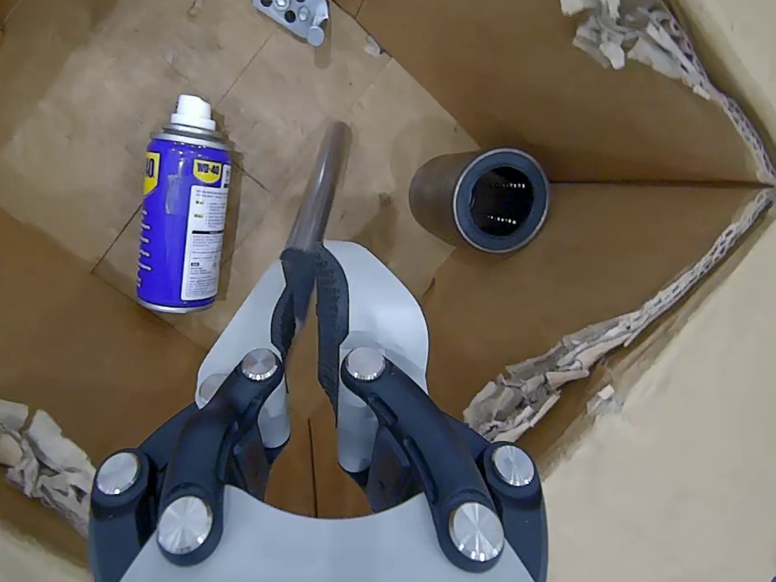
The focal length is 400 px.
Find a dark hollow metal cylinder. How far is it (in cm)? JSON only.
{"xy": [488, 202], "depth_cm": 23.5}
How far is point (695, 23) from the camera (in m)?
0.10
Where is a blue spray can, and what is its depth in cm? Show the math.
Location: (189, 163)
Endpoints: (176, 312), (194, 96)
Apparent span = √((194 - 176)² + (312 - 96)²) = 217 px
True span ≈ 11.6 cm
Distance = focal length × true span / apparent span = 400 × 11.6 / 217 = 21.4 cm
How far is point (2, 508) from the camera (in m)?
0.11
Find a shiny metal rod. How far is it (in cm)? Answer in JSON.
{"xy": [337, 139], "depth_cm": 24.0}
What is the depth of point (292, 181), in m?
0.25
